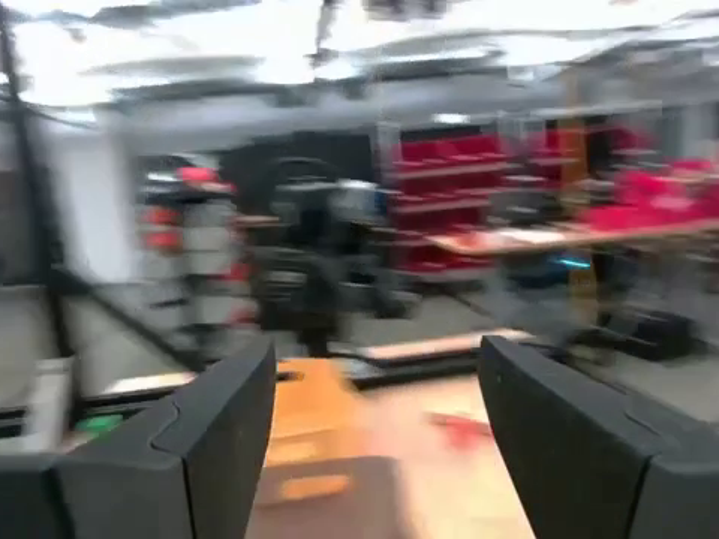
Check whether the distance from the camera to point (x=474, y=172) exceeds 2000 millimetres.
yes
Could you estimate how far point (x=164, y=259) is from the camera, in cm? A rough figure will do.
Seen from the camera, point (x=164, y=259) lies at a depth of 250 centimetres.
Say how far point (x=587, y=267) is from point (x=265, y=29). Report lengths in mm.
The Euclidean distance from point (x=587, y=267) to point (x=265, y=29) measures 3115 millimetres.
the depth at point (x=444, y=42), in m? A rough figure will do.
Along the camera's viewing axis, point (x=444, y=42) is 4.35 metres out.
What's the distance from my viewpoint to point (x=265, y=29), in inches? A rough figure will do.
The camera sees point (x=265, y=29) at a depth of 158 inches.
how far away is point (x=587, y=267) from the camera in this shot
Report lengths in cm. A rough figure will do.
Point (x=587, y=267) lies at roughly 322 centimetres from the camera.
